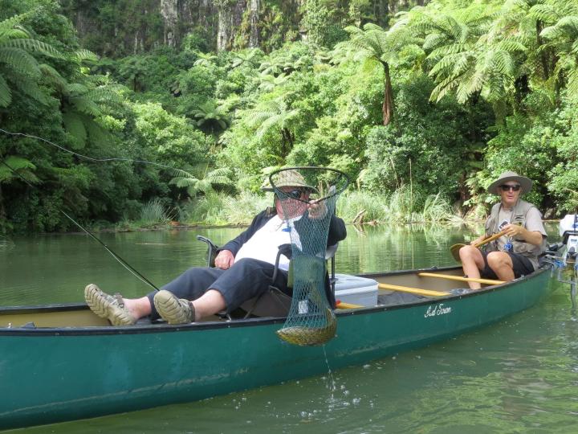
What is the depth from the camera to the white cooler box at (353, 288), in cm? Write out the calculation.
Edge pixels: (334, 286), (378, 294)
Actual span across the view: about 37.7 cm
Apparent span = sqrt((378 - 334)^2 + (294 - 286)^2) = 45 px
Focal length: about 630 px
Distance from the camera = focal length * actual span / apparent span = 630 * 37.7 / 45 = 527.8 cm
